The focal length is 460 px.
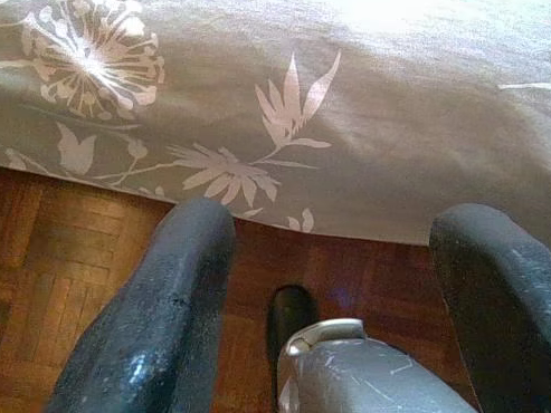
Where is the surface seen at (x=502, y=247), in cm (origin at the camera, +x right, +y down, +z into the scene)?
(3.9, 0.7, 7.6)

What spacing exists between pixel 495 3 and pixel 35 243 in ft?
2.184

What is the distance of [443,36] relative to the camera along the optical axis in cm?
23.9

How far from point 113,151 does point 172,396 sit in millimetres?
309

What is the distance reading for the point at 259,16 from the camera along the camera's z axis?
0.246 metres

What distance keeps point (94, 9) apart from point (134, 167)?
0.134 metres

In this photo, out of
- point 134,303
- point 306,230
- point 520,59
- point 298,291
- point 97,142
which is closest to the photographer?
point 134,303

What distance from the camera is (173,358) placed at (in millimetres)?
59

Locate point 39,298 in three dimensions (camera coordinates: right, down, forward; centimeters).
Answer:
(-34.1, 13.3, 66.9)

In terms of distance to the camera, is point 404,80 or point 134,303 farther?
point 404,80

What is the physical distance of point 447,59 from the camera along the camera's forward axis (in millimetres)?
239

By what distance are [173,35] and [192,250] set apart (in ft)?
0.689

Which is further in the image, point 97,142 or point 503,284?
point 97,142

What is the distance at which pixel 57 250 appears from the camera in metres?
0.674

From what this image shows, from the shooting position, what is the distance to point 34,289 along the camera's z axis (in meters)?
0.671

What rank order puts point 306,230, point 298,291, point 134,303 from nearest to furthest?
point 134,303
point 306,230
point 298,291

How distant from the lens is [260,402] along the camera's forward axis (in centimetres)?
65.5

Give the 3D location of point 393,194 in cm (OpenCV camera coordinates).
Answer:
(8.1, -0.8, 30.6)

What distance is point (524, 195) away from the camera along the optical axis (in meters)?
0.271

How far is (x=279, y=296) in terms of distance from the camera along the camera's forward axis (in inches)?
25.52

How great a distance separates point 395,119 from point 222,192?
17.0 centimetres

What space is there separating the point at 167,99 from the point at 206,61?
0.035m

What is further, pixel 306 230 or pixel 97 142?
pixel 306 230
